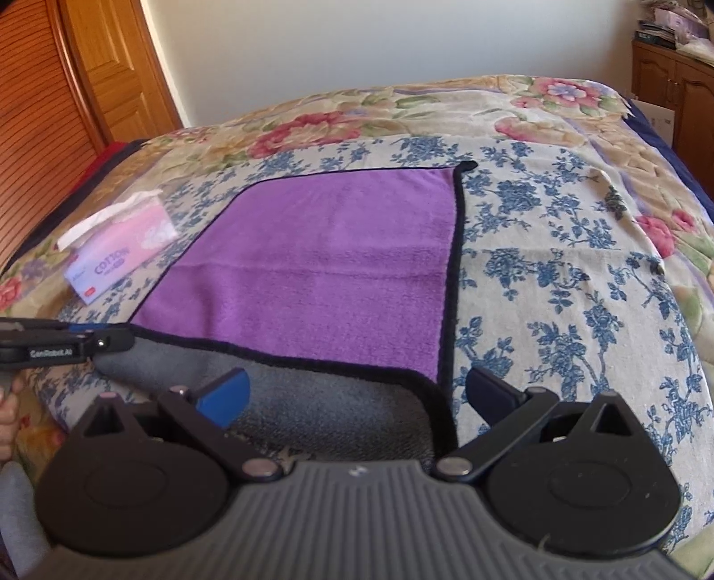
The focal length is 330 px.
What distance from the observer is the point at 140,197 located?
0.321 meters

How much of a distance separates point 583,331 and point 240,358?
226 mm

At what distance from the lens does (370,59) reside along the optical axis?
129.9 centimetres

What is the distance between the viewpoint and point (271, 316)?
0.235 metres

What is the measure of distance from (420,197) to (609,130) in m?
0.498

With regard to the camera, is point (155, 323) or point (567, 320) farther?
point (155, 323)

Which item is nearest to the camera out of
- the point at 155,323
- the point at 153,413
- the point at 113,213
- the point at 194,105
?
the point at 153,413

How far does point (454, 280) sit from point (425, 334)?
0.158ft

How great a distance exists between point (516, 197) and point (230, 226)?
311 mm

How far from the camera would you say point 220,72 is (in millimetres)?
1434

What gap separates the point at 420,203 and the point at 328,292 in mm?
138

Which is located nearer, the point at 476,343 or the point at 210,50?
the point at 476,343

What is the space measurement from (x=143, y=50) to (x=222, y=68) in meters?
0.535

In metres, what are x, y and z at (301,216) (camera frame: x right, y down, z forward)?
(-0.059, -0.079, 0.333)

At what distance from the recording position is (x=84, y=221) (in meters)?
0.282

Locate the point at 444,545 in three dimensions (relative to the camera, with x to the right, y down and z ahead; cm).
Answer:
(1.3, 3.7, 3.7)

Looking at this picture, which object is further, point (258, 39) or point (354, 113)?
point (258, 39)

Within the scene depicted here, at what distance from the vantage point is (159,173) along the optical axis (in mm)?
672

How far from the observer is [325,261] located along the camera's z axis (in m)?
0.267

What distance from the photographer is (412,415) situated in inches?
5.70

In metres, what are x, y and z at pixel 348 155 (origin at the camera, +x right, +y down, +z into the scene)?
(-0.014, -0.196, 0.448)

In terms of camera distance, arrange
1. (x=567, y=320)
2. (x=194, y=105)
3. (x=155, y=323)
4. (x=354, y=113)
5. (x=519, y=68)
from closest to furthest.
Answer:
(x=567, y=320) < (x=155, y=323) < (x=354, y=113) < (x=519, y=68) < (x=194, y=105)

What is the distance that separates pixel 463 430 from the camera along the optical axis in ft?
0.509
